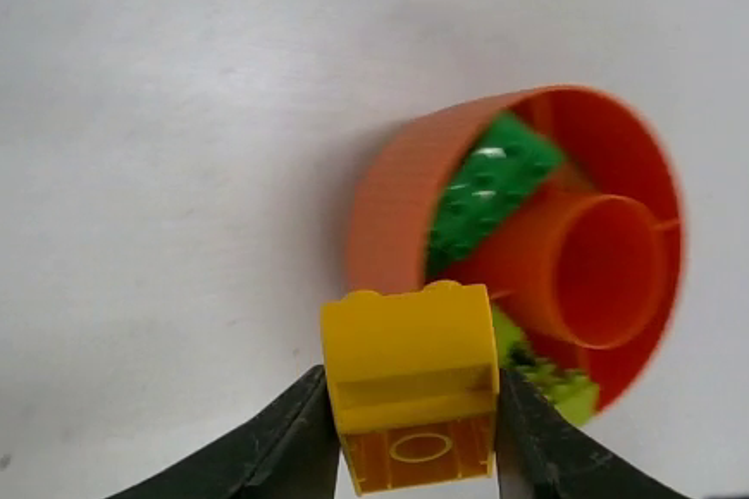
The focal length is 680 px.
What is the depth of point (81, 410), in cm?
28.5
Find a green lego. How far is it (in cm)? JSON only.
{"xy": [512, 157], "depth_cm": 25.6}
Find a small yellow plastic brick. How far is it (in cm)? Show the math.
Location: (412, 360)
Edge pixels: (331, 396), (498, 373)
Apparent size = √((498 - 331)² + (396 - 373)²) = 169 px
Real size ≈ 3.1 cm
Distance from the camera = focal length × real size / apparent size = 680 × 3.1 / 169 = 12.5 cm
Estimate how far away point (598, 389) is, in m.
0.303
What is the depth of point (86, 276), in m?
0.278
